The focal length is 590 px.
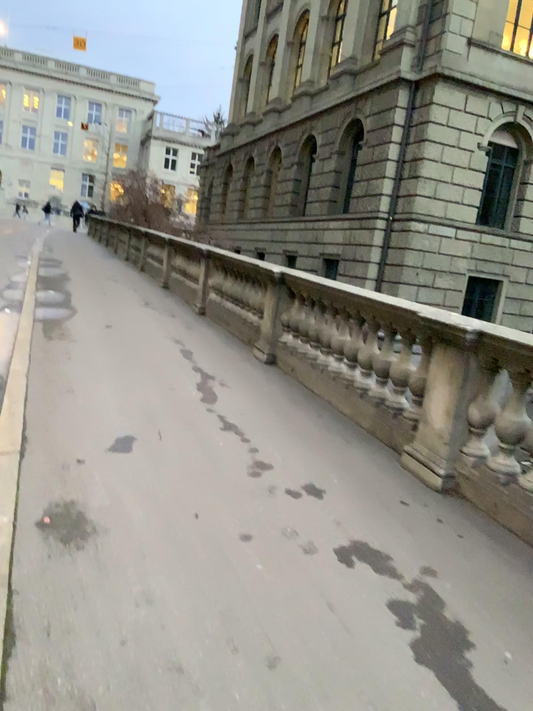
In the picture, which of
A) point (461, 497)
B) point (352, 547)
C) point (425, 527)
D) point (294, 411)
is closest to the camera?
point (352, 547)

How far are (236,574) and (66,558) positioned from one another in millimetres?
724

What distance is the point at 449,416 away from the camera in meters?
3.71

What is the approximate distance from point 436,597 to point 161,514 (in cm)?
136

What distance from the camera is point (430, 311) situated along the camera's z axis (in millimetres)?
3873

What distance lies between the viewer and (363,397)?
4.82 meters

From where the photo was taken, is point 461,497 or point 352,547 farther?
point 461,497

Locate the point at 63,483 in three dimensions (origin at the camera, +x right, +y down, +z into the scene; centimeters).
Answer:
(-108, 73, 318)

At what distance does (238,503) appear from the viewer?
3.24m

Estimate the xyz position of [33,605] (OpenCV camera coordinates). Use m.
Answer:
(-0.86, 0.95, 2.19)

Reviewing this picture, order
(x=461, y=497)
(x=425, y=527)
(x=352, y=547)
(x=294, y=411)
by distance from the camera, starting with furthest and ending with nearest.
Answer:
(x=294, y=411), (x=461, y=497), (x=425, y=527), (x=352, y=547)

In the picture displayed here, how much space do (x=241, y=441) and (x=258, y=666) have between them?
214 centimetres

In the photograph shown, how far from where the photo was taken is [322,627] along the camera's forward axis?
2295 mm

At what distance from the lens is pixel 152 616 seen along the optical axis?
2.23 meters

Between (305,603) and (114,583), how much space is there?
2.57ft

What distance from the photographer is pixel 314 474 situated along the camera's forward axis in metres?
3.73

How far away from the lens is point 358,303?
16.2 feet

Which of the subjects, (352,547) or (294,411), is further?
(294,411)

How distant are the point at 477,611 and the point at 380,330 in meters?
2.58

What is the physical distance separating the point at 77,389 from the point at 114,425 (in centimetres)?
78

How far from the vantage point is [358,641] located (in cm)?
224

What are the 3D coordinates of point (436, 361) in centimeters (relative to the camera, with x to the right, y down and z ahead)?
(110, 9, 382)
